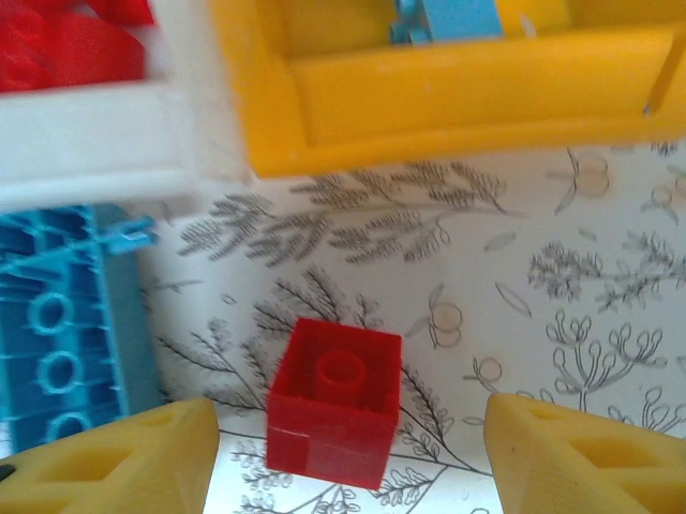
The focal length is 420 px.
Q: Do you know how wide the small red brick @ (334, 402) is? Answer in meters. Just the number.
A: 0.031
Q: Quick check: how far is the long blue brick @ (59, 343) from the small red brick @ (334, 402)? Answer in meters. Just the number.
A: 0.077
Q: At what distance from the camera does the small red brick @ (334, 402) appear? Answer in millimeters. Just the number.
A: 106
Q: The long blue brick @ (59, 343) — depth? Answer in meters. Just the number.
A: 0.113
